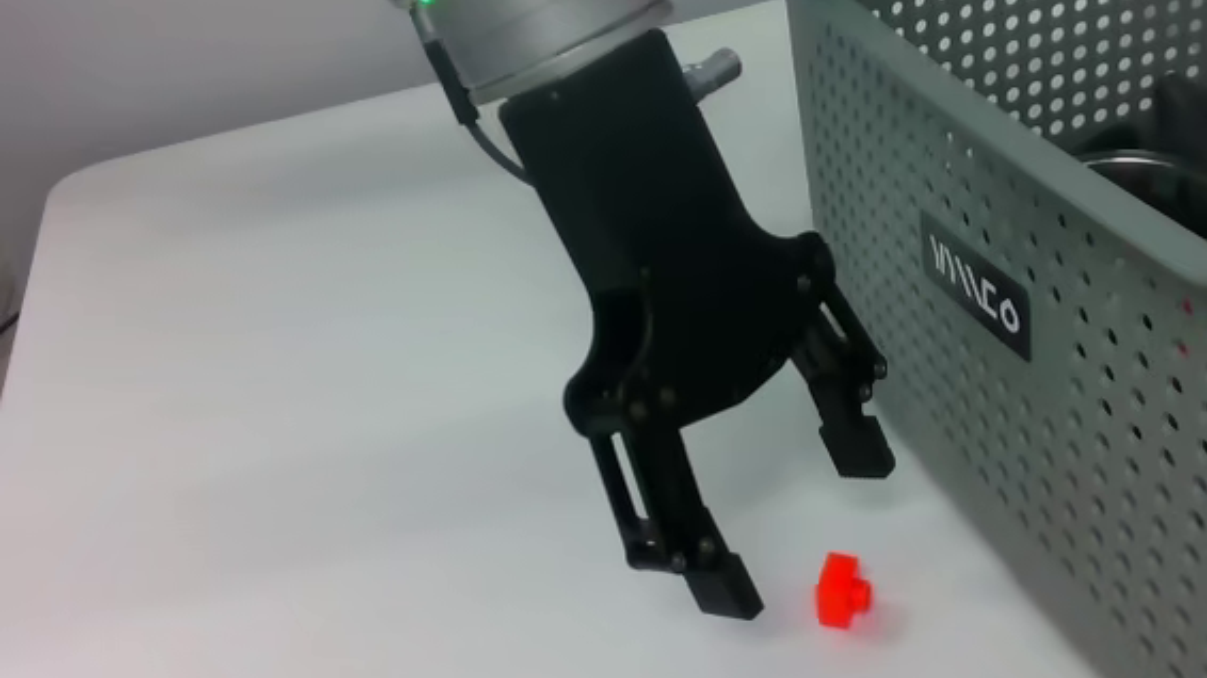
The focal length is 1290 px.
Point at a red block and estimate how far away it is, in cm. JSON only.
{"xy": [845, 593], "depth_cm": 38.2}
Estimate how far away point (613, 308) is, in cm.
33.4
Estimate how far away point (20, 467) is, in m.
0.51
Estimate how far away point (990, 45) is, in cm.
52.6
